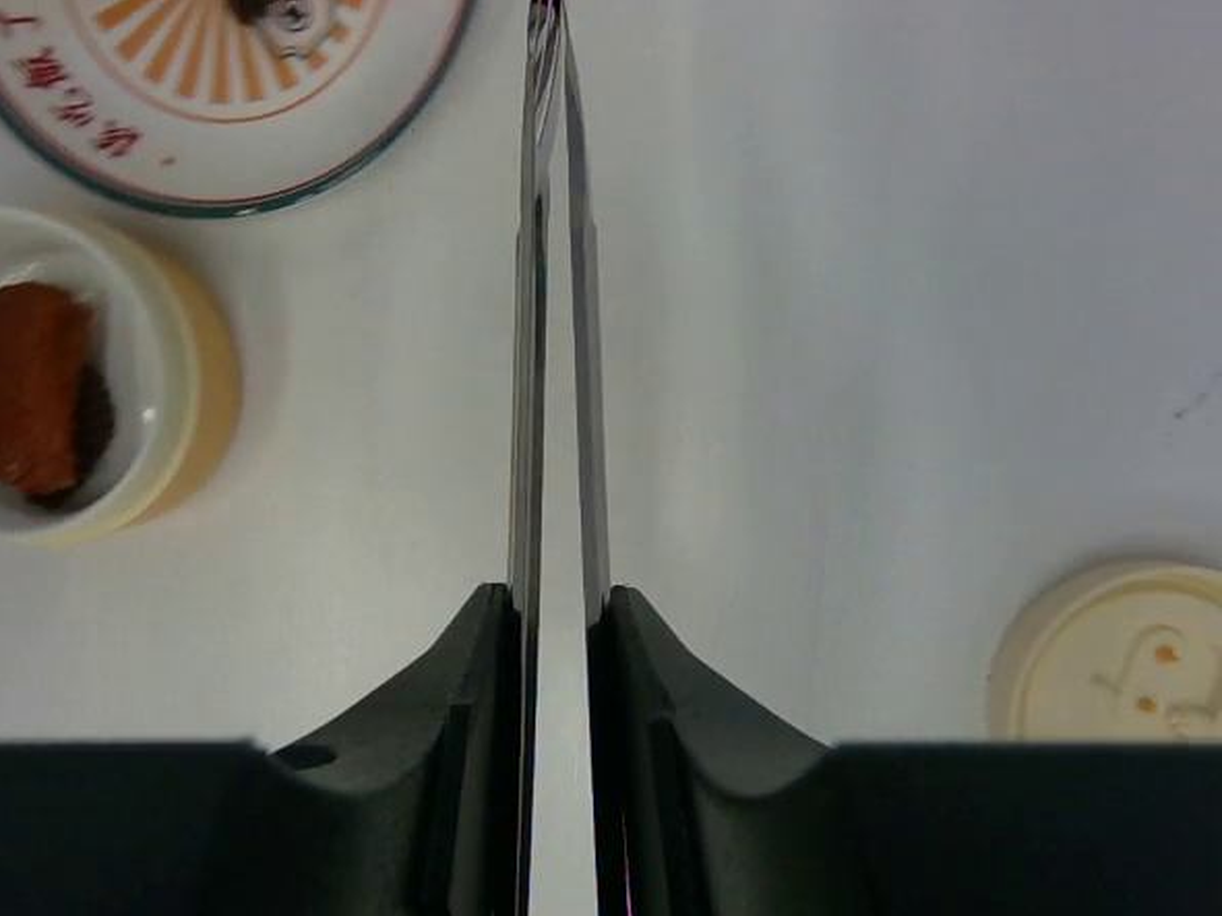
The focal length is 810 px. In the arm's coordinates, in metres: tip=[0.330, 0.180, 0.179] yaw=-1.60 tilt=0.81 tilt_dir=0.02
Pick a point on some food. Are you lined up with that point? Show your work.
Food: at (34, 449)
Spot straight below the gripper: (588, 522)
Error right in the image ≈ -0.188 m
Error up in the image ≈ 0.030 m
Image right, in the arm's axes = (cos(yaw), sin(yaw)) = (cos(-1.60), sin(-1.60)) = (-0.029, -1.000)
Image up, in the arm's axes = (-sin(yaw), cos(yaw)) = (1.000, -0.029)
Move = error right × image right + error up × image up = -0.188 × (-0.029, -1.000) + 0.030 × (1.000, -0.029) = (0.035, 0.187) m
Goal = tip + move = (0.330, 0.180) + (0.035, 0.187) = (0.365, 0.367) m
Distance to move = √(0.035² + 0.187²) = 0.190 m
Lined up (within 0.02 m)? 0.190 ≥ 0.02, so no
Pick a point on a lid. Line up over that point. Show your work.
Lid: at (1113, 656)
Spot straight below the gripper: (588, 522)
Error right in the image ≈ 0.206 m
Error up in the image ≈ -0.053 m
Image right, in the arm's axes = (cos(yaw), sin(yaw)) = (cos(-1.60), sin(-1.60)) = (-0.029, -1.000)
Image up, in the arm's axes = (-sin(yaw), cos(yaw)) = (1.000, -0.029)
Move = error right × image right + error up × image up = 0.206 × (-0.029, -1.000) + (-0.053) × (1.000, -0.029) = (-0.059, -0.204) m
Goal = tip + move = (0.330, 0.180) + (-0.059, -0.204) = (0.271, -0.024) m
Distance to move = √((-0.059)² + (-0.204)²) = 0.212 m
Lined up to begin with (within 0.02 m)? 0.212 ≥ 0.02, so no
